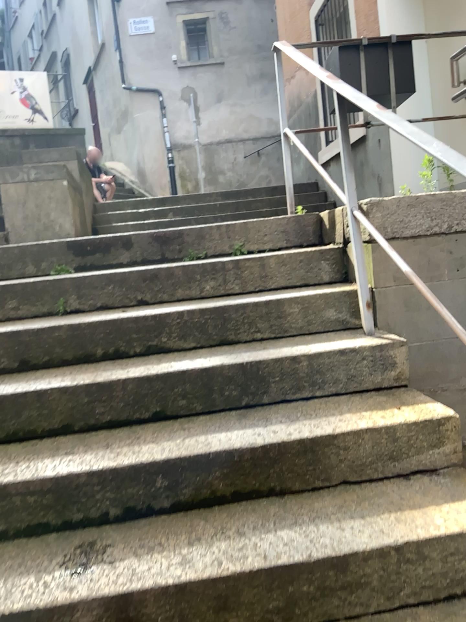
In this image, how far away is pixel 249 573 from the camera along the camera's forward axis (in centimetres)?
120

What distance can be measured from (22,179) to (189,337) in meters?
2.62

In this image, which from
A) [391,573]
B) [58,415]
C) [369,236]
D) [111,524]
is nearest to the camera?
[391,573]

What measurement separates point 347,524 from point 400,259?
0.94m

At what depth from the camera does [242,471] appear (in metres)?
1.49

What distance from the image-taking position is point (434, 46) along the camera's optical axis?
12.9 feet

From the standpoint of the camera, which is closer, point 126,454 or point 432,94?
point 126,454

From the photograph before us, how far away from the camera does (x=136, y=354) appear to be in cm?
205

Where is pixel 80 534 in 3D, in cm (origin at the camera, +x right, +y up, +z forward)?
(-41, -63, 142)

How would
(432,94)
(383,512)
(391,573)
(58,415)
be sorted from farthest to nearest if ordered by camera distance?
(432,94), (58,415), (383,512), (391,573)

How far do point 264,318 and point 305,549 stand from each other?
1.00 meters

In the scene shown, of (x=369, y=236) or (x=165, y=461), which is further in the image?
(x=369, y=236)

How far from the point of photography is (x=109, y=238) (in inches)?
104

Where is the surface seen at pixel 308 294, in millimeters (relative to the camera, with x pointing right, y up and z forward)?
(312, 42, 2129)

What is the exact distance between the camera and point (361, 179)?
4566 mm

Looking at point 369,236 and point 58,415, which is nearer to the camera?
point 58,415

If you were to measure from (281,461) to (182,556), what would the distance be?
1.29 feet

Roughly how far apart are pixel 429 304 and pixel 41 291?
161 centimetres

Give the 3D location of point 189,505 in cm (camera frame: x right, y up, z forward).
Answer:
(-12, -56, 146)

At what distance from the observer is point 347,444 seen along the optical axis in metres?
1.50

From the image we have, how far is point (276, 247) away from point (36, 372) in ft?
4.20

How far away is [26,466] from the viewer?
1.48 meters

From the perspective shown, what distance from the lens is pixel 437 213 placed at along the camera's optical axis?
6.90ft
